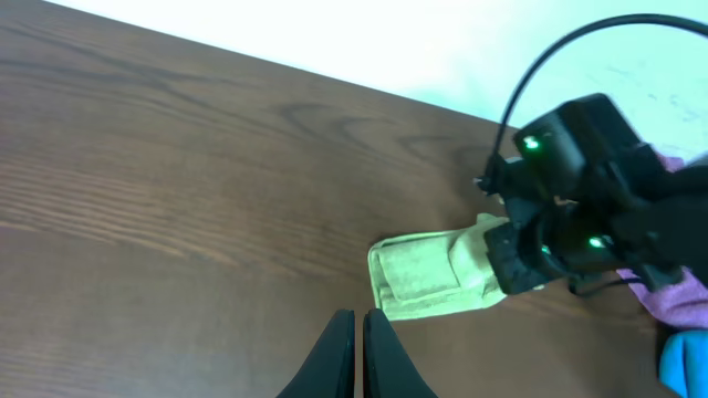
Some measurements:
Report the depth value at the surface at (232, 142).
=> Looks like 0.51m.
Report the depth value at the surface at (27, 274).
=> Looks like 0.37m.
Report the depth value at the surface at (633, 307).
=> Looks like 0.56m.
